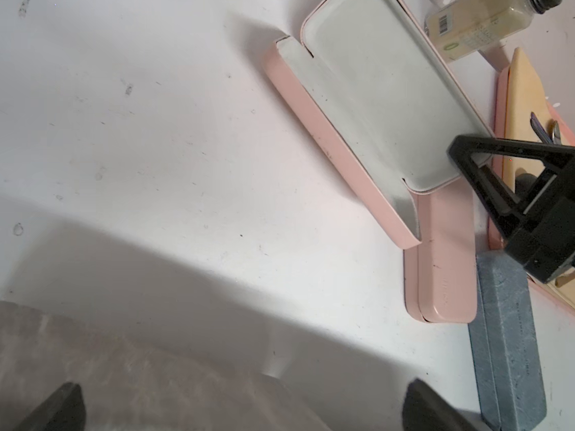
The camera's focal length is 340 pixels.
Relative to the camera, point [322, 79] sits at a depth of 278mm.
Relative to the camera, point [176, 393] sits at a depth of 130mm.
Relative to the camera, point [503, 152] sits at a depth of 245mm.
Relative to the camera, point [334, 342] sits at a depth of 269mm.
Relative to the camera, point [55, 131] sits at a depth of 163mm.
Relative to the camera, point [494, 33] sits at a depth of 363mm.
